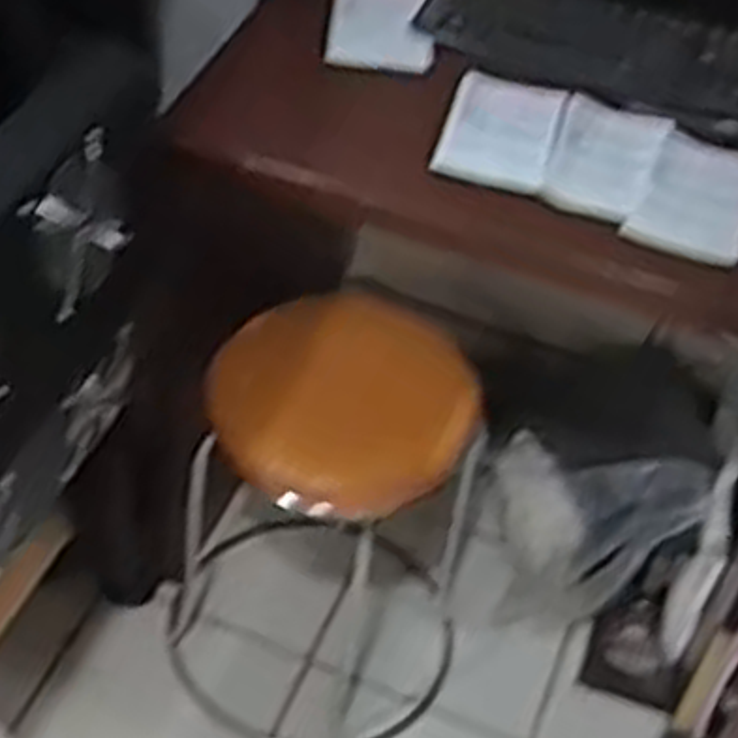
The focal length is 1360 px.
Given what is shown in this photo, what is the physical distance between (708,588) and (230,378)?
0.651 m

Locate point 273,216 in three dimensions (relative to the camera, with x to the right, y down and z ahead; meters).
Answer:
(-0.127, -0.199, 1.792)

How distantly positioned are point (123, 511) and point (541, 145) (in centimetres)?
80.7

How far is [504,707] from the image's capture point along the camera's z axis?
5.903ft

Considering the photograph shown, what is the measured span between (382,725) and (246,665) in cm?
20.4

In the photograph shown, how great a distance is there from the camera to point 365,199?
1.367m

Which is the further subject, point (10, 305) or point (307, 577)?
point (307, 577)

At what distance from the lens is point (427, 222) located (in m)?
1.376

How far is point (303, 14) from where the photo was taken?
1.516 m

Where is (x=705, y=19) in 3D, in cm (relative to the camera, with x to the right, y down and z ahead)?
(36.5, -38.3, 155.9)

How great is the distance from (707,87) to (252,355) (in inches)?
21.80

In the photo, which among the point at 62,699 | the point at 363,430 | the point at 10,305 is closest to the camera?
the point at 10,305

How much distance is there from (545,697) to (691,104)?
31.19 inches

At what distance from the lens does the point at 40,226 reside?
41.62 inches

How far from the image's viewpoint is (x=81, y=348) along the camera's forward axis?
116.6 cm

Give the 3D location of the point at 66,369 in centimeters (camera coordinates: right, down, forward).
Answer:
(-26.0, 0.0, 115.0)

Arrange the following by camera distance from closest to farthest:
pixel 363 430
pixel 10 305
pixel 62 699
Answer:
pixel 10 305 < pixel 363 430 < pixel 62 699

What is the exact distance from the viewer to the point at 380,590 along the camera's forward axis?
6.218 feet

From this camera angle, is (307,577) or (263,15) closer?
(263,15)

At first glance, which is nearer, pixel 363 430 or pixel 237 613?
pixel 363 430

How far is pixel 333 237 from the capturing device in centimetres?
180.3

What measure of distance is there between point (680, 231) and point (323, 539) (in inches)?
29.98

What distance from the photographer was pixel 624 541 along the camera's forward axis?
1.737 meters
